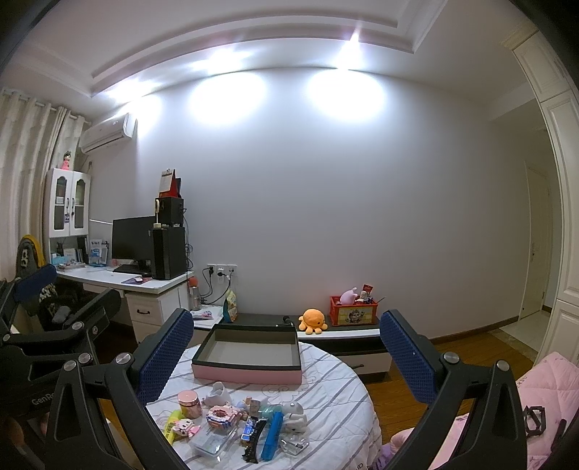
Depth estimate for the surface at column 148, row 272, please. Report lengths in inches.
57.6 in
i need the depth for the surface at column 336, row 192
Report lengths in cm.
160.8 cm
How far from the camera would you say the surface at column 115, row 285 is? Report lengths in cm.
118.9 cm
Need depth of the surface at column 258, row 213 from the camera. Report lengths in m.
1.647 m
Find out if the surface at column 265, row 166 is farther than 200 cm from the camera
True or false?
false
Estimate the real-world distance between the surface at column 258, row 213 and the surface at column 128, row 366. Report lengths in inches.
63.9 in
